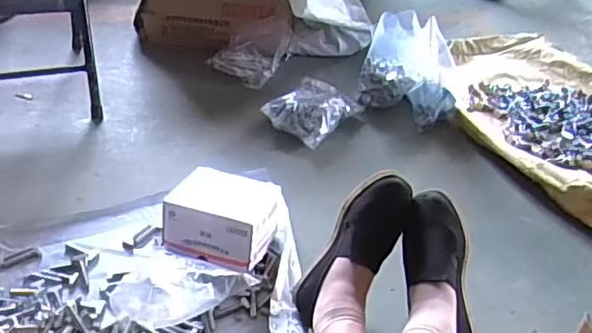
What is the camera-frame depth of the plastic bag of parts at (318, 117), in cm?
124.3
